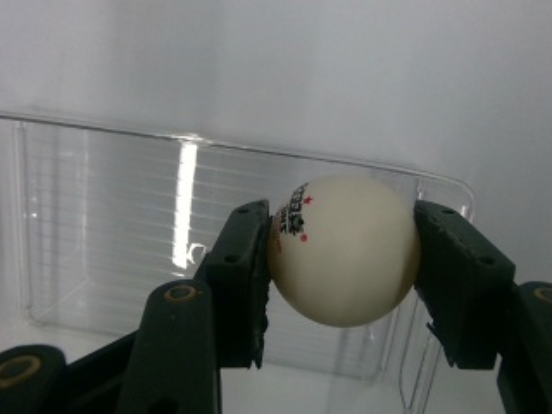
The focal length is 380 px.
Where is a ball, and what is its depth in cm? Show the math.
Position in the image: (342, 237)
Edges: (343, 176), (343, 326)
Size in pixels = 326 - 176 = 150 px
Physical size ≈ 3.4 cm
Depth = focal length · physical size / size in pixels = 380 · 3.4 / 150 = 8.6 cm
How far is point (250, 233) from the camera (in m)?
0.080
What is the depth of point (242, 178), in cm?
23.8
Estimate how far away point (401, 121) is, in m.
0.223
